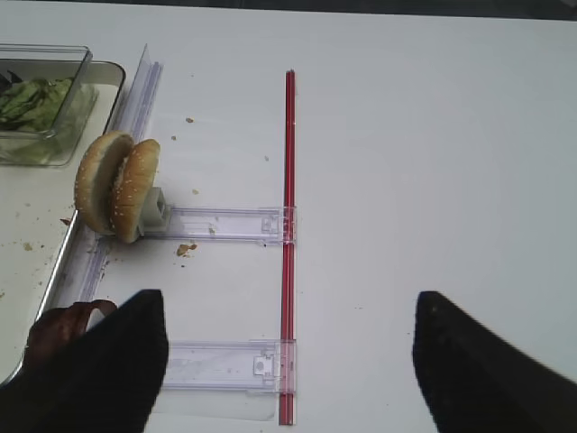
Find the real distance, not the image one, between the spot at (85,198) and the spot at (397,304). Roughly is fine.
26cm
What is the depth separation between the spot at (85,198) and the spot at (209,50), the farther of the two? Roughly is fine.
24cm
So how far away from us is the spot at (269,179) in this picture? Roughly is fine.
45cm
Distance of the spot at (53,389) from the lens? Roughly is fine.
7cm
What's the depth to the spot at (70,296)? Roughly is fine.
36cm
Say whether the spot at (261,272) is located less than 20cm from the camera that shot this.
no
